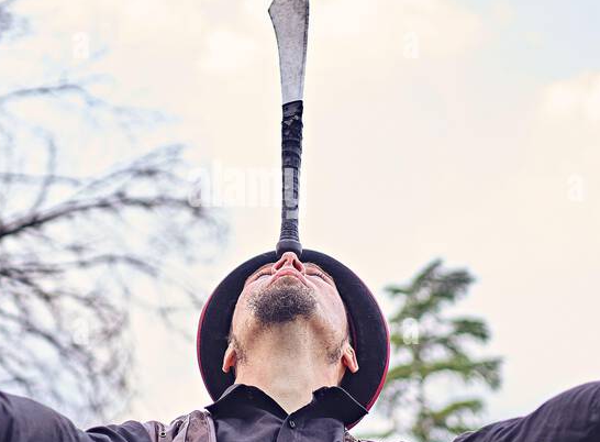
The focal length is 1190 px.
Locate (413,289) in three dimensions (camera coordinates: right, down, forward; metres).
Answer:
(2.18, 1.33, 23.05)

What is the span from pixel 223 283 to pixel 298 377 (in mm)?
513

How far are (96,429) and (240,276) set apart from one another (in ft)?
2.97

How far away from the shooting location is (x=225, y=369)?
387cm

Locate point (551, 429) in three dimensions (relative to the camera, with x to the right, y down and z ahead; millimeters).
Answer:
(620, 516, 2973)

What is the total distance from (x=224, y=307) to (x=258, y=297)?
322mm

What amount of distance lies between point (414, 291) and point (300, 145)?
62.9 feet

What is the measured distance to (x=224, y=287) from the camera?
3.95 m

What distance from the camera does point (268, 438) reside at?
3.37m

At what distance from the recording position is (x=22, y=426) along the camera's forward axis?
2734 millimetres

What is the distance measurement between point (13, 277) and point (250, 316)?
6115 millimetres

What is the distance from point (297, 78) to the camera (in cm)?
414

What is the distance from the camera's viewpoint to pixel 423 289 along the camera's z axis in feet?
75.5

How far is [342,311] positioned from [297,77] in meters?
0.86

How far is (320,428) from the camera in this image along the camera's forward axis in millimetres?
3450

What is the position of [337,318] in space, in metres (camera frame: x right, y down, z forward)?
(0.12, 0.31, 3.76)

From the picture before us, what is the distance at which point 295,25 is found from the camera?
4152mm

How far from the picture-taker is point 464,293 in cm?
2300
